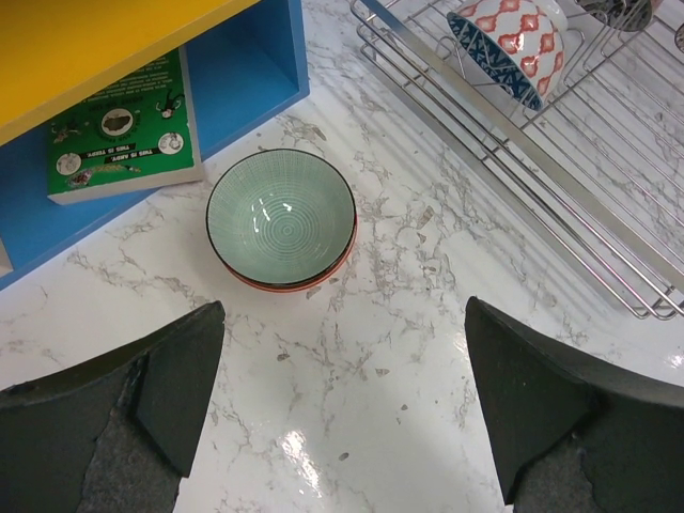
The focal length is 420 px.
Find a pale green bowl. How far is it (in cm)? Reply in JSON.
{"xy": [281, 211], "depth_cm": 36.5}
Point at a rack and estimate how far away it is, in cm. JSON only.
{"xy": [585, 168], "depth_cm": 42.0}
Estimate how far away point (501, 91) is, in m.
0.444
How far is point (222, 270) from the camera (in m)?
0.380
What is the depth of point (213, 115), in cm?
41.4
